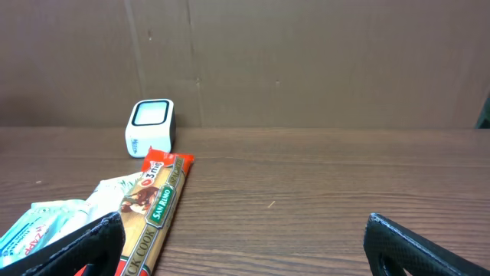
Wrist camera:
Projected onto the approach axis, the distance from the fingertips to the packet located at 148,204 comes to 0.191 m.
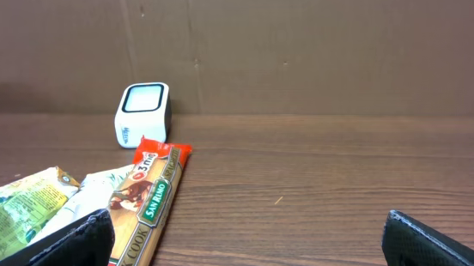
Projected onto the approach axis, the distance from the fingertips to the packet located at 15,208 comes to 0.145 m.
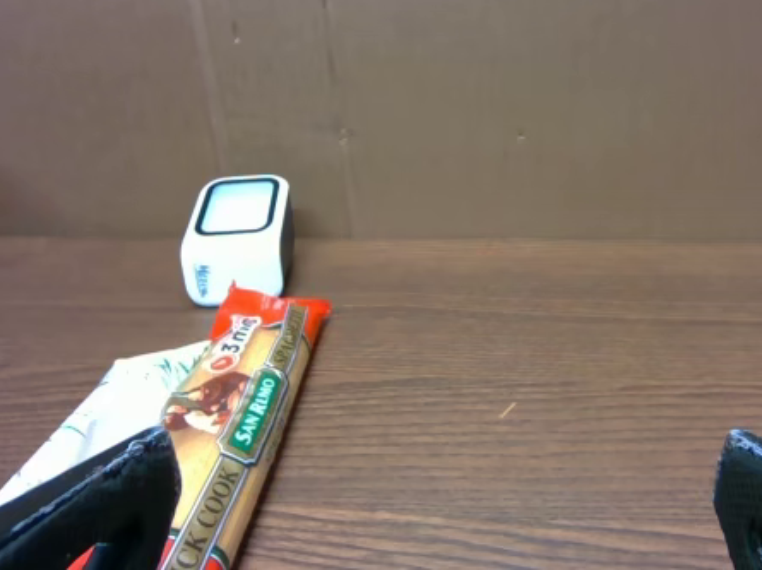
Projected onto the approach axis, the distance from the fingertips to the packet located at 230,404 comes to 0.195 m.
